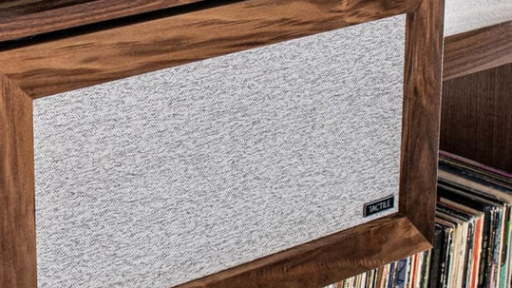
<question>In this picture, how far from the camera is the point at (466, 268) in m? A rough figure will do. Tell me briefly.</question>
<answer>It's 2.5 m away.</answer>
<question>Estimate how far the gray speaker grille cloth @ (212, 163) lies from the point at (55, 111) in the physical scene. Report lengths in m. A rough figure will do. Tell me briefly.</question>
<answer>I get 0.2 m.</answer>
<question>which one is more distant the point at (449, 221) or the gray speaker grille cloth
Tell me briefly.</question>
<answer>It's the point at (449, 221).</answer>
<question>The speaker grille frame is how far from the camera in m? A rough figure will do. Tell me briefly.</question>
<answer>It's 2.0 m away.</answer>
<question>Please tell me the depth of the speaker cabinet @ (214, 156) as seen from the camera. Report lengths in m. A rough figure will do. Tell me briefly.</question>
<answer>Roughly 2.0 m from the viewpoint.</answer>
<question>Any idea how far the speaker grille frame @ (189, 48) is from the point at (449, 221) in m? A rough figure will do. Tell me briefly.</question>
<answer>About 0.6 m apart.</answer>
<question>Depth estimate for the point at (55, 111), please. Report lengths in m. A rough figure will do. Tell me briefly.</question>
<answer>I'd estimate 1.9 m.</answer>
